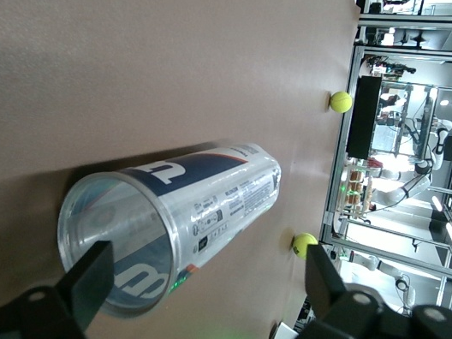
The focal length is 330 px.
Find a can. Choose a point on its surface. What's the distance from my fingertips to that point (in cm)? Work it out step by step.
Where the fingertips would meet: pixel (210, 262), depth ≈ 16.4 cm
Can: pixel (169, 214), depth ≈ 17.2 cm
Ahead = object depth - fingertip depth = 17.2 - 16.4 = 0.8 cm
Right of the fingertips ≈ -2.2 cm
Down from the fingertips ≈ -2.2 cm
Total distance = √(ahead² + right² + down²) = √(0.8² + (-2.2)² + (-2.2)²) = 3.2 cm
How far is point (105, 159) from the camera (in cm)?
20.5
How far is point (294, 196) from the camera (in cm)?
78.4
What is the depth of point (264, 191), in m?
0.275
